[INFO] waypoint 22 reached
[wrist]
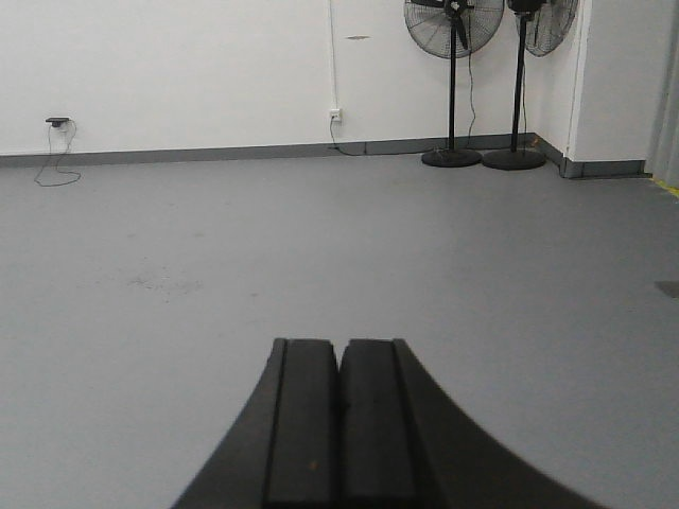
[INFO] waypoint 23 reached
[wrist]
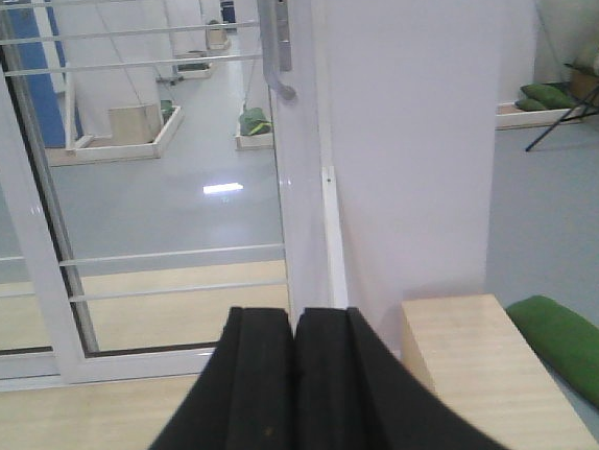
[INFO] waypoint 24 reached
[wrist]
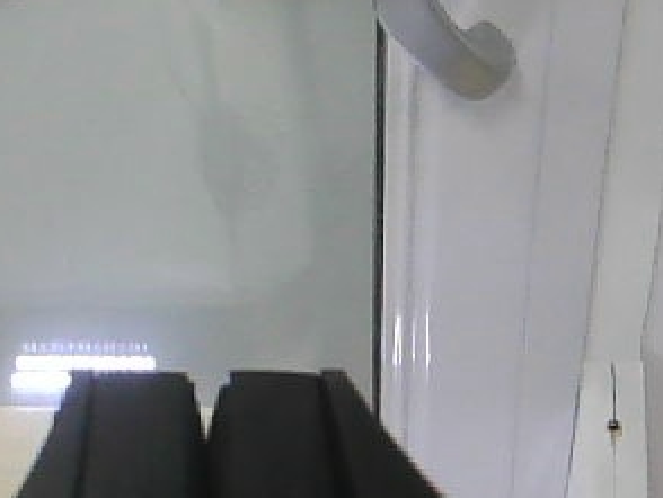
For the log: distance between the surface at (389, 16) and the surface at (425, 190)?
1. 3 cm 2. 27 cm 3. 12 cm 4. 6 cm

3. 12 cm

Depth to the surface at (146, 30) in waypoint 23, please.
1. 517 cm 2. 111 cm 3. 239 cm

2. 111 cm

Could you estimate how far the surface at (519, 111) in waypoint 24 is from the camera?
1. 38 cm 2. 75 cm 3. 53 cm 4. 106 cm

3. 53 cm

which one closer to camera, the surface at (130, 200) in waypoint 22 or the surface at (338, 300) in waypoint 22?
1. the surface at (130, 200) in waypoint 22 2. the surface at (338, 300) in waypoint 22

2. the surface at (338, 300) in waypoint 22

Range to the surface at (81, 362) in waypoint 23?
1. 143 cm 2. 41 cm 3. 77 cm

1. 143 cm

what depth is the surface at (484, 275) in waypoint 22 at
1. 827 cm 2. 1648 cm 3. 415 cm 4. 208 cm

4. 208 cm

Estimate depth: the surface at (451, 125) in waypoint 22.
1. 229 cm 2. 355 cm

2. 355 cm

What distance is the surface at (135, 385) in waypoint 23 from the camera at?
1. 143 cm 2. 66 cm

1. 143 cm

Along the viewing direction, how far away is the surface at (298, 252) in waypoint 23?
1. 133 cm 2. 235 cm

1. 133 cm

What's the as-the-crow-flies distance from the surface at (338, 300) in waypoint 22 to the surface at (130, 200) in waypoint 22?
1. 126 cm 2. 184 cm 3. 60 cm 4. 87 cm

2. 184 cm

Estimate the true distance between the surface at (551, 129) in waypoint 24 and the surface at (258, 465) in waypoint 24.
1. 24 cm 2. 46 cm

2. 46 cm

